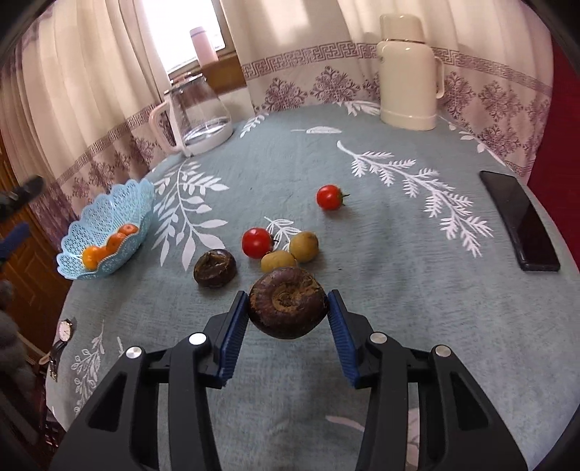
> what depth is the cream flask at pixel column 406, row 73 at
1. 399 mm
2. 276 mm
2. 276 mm
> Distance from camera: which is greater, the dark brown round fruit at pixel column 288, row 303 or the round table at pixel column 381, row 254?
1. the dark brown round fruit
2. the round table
2. the round table
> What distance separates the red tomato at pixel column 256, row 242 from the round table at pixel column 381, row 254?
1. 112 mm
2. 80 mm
1. 112 mm
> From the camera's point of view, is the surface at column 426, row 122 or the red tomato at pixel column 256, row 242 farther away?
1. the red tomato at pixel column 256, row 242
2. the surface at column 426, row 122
2. the surface at column 426, row 122
